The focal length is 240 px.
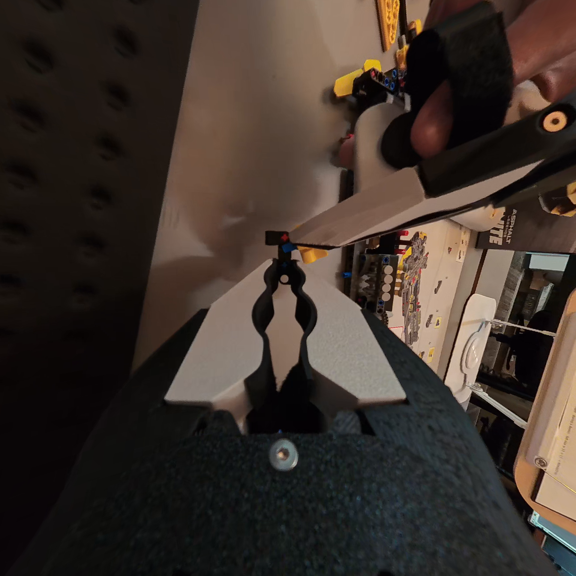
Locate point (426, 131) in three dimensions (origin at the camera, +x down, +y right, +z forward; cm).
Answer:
(-6.2, 5.5, 9.6)

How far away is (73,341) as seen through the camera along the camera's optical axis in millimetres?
112

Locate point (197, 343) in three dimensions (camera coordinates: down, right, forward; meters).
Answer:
(0.018, -0.030, 0.080)

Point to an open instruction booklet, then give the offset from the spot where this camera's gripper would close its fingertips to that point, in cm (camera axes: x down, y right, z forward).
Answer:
(436, 296), offset (2.7, 21.6, 19.8)

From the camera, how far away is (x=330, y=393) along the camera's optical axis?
6.7 centimetres

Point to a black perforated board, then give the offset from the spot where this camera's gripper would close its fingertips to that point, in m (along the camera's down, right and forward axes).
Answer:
[78,187], offset (-0.028, -0.088, -0.050)

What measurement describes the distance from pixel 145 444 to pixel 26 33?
14.4 centimetres

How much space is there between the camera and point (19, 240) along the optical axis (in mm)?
95

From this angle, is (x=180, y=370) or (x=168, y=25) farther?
(x=168, y=25)

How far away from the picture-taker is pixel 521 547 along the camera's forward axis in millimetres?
41

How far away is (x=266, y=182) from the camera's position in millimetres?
171

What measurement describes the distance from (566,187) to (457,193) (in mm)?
378

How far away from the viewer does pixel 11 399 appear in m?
0.103

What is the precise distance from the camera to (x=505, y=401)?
1.830 metres

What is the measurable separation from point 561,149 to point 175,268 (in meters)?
0.178

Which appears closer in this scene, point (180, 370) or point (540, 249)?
point (180, 370)

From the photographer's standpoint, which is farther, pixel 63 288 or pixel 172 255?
pixel 172 255

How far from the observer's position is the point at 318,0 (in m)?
0.167

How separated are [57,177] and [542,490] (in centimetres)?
58.4
